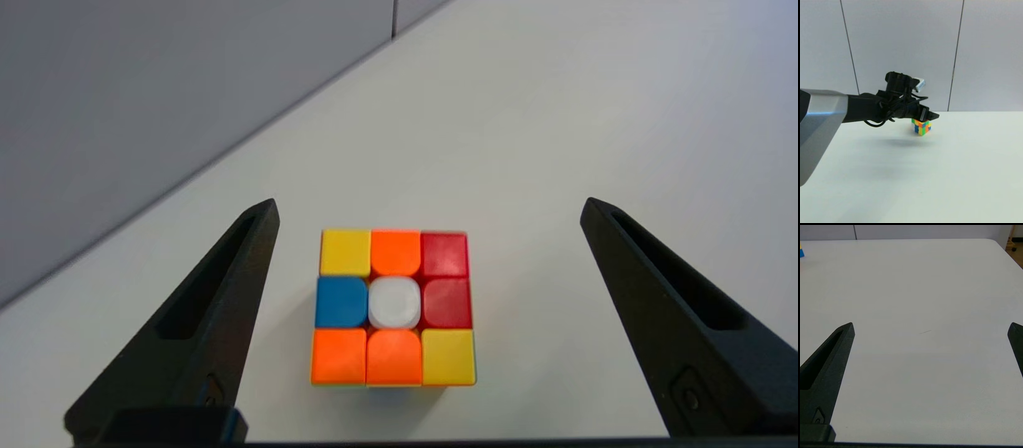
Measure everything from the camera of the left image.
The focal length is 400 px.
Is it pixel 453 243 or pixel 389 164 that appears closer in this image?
pixel 453 243

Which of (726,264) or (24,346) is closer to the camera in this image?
(24,346)

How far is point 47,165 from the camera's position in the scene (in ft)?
0.52

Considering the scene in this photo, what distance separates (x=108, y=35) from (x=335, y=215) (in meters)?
0.12

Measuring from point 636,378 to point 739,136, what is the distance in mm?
187

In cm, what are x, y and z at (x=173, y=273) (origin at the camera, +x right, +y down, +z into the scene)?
(-11.8, 2.3, 20.3)

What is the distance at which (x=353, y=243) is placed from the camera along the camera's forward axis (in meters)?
0.16

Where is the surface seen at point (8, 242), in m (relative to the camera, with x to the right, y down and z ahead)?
(-0.169, 0.005, 0.170)

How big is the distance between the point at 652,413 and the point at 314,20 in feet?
0.86

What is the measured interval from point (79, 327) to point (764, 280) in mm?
360

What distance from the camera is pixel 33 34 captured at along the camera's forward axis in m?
0.13

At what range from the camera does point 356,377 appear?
136mm

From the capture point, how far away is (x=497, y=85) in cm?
26.9

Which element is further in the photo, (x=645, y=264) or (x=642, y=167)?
(x=642, y=167)

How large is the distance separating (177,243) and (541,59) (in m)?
0.26

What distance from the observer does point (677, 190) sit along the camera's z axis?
245 mm

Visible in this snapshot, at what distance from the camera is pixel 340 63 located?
0.25 m

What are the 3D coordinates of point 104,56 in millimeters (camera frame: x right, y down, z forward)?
(-111, -64, 146)

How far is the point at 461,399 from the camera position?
0.621 feet

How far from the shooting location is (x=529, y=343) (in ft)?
0.66

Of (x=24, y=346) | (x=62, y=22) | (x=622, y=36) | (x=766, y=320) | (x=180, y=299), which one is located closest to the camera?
(x=180, y=299)

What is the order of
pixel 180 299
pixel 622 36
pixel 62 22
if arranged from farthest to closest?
1. pixel 622 36
2. pixel 62 22
3. pixel 180 299

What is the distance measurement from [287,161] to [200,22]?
85 mm
